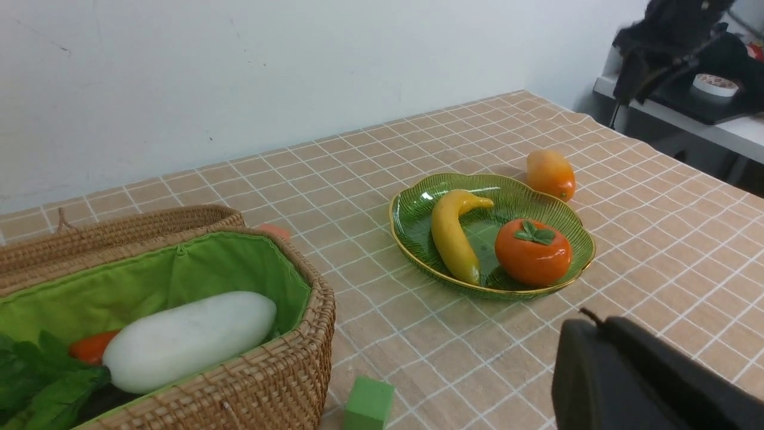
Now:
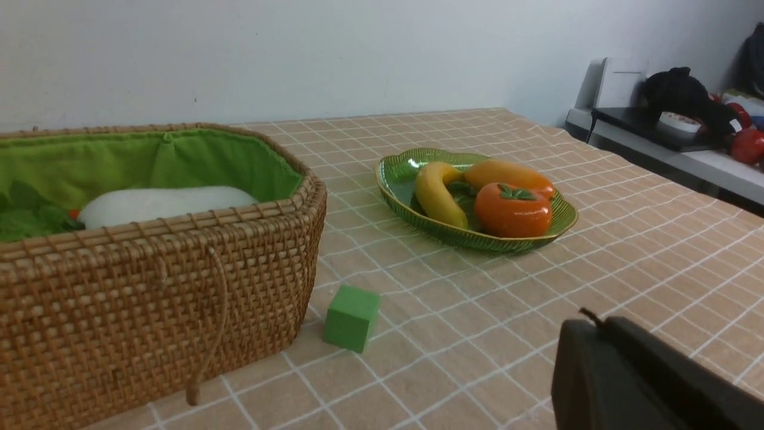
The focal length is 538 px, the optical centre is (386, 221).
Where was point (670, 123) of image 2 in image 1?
[704, 88]
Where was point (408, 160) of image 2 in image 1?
[422, 194]
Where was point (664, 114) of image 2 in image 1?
[697, 78]
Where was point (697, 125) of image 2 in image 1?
[734, 88]
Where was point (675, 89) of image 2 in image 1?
[711, 49]
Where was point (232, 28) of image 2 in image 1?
[239, 68]
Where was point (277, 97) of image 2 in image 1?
[291, 124]
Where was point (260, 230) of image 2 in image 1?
[270, 372]
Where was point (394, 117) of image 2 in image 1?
[410, 121]
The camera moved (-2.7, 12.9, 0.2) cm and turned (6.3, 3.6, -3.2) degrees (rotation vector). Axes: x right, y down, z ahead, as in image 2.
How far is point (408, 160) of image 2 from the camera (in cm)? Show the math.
Match in image 1: (422, 194)
Lens distortion: small
With the camera's turn undone = (422, 194) rotated by (-6.3, -3.6, 3.2) degrees = (388, 254)
Parallax in y = 254 − 160 = 94 px
Pixels from centre = 254 − 221 = 33 px
Depth = (focal length × move down − pixels from centre × move ahead) ÷ parallax = (538 × 12.9 − 33 × 0.2) ÷ 94 = (6940.2 − 6.6) ÷ 94 = 6933.6 ÷ 94 = 73.8 cm
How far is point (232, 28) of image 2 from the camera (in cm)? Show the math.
Match in image 1: (239, 68)
Lens distortion: small
With the camera's turn undone = (239, 68) rotated by (-6.3, -3.6, 3.2) degrees = (213, 119)
Parallax in y = 119 − 28 = 91 px
Pixels from centre = 119 − 221 = -102 px
Depth = (focal length × move down − pixels from centre × move ahead) ÷ parallax = (538 × 12.9 − (-102) × 0.2) ÷ 91 = (6940.2 − (-20.4)) ÷ 91 = 6960.6 ÷ 91 = 76.5 cm
